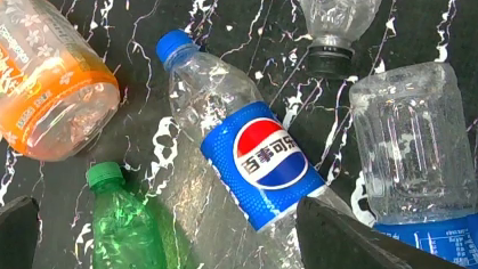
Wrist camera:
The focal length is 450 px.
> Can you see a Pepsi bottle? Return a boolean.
True
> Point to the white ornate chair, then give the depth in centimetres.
White ornate chair not visible
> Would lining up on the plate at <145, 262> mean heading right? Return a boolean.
Not in frame
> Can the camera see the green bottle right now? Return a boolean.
True
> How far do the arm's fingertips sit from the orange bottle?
25.2 centimeters
